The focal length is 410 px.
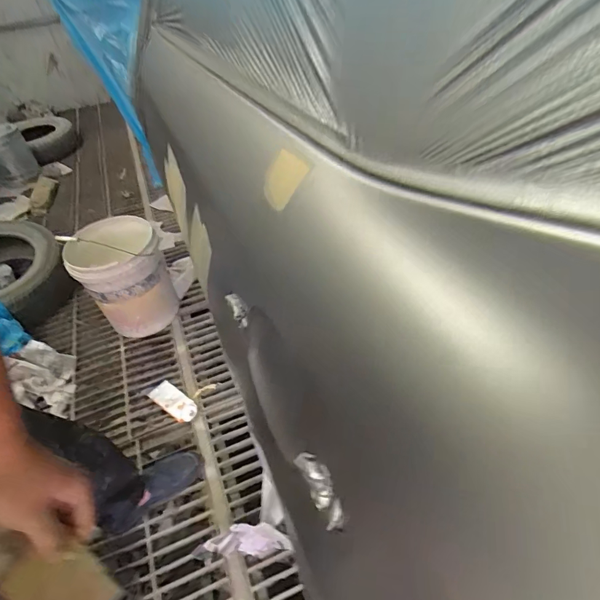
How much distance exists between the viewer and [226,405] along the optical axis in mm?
1278

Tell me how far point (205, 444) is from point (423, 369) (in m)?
1.112

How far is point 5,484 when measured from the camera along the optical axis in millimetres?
387

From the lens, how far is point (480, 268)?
0.540 feet

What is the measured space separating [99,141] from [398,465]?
2.746 metres

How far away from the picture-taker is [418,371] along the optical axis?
0.234 m

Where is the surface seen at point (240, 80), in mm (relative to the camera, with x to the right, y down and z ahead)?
(-56, -209, 386)

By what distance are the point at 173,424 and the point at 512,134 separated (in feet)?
4.230

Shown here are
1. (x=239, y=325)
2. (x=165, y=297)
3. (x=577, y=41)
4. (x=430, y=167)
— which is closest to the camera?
(x=577, y=41)

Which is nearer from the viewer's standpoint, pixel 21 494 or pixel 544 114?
pixel 544 114

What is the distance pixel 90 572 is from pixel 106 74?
1.326m

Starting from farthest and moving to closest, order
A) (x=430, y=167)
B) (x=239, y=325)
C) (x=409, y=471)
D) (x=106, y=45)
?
1. (x=106, y=45)
2. (x=239, y=325)
3. (x=409, y=471)
4. (x=430, y=167)

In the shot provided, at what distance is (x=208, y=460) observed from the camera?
3.853 feet

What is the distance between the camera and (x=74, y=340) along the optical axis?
4.976 feet

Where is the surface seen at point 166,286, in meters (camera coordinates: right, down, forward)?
(-0.501, -0.052, 1.526)

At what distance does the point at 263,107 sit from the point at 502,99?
9.35 inches

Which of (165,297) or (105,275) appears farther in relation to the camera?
(165,297)

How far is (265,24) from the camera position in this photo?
33.5 cm

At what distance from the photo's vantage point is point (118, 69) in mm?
1187

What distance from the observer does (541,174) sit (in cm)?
14.0

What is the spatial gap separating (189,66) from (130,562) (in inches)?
43.38

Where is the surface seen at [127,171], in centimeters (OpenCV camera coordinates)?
(-98.2, -73.0, 230.9)

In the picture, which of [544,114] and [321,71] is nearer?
[544,114]
